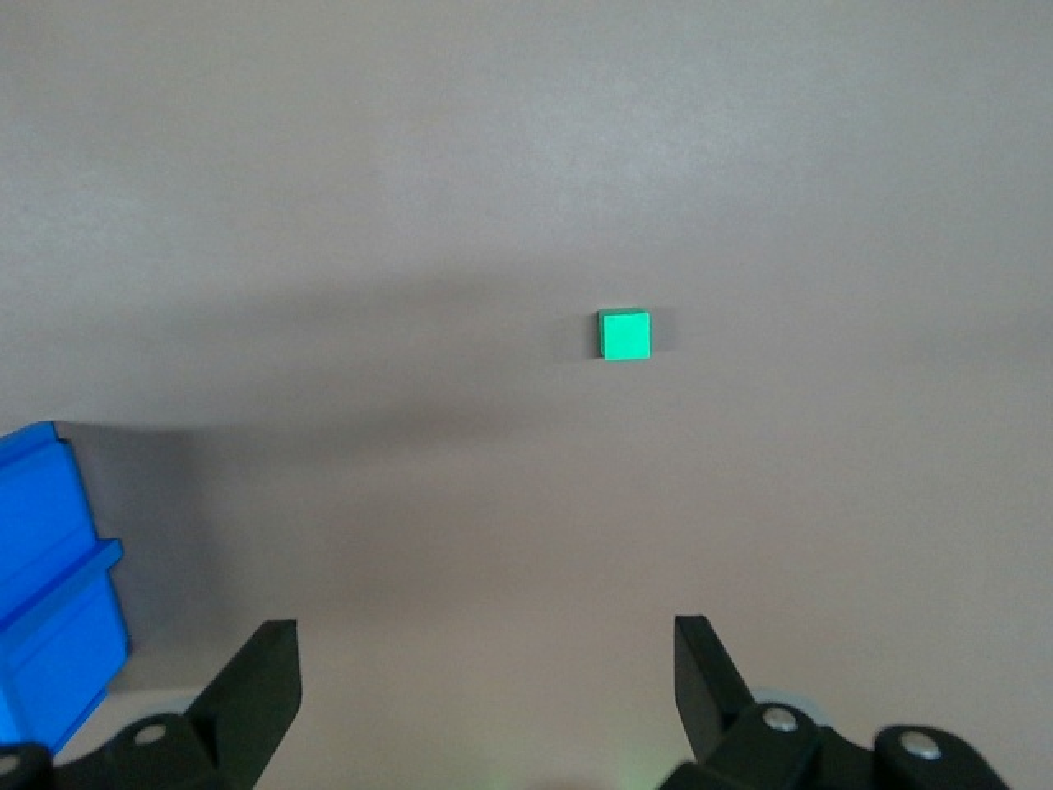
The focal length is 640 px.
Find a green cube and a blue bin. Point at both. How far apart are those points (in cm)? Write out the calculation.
Green cube: pixel (622, 328), depth ≈ 49.6 cm
Blue bin: pixel (63, 637), depth ≈ 51.3 cm
Difference in the image plane ≈ 51.6 cm
Depth difference = 51.3 - 49.6 = 1.7 cm
Straight-line distance = √(difference in the image plane² + depth difference²) = √(51.6² + 1.7²) = 51.6 cm
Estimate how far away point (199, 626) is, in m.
0.606
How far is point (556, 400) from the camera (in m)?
0.545
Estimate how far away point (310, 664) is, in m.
0.619
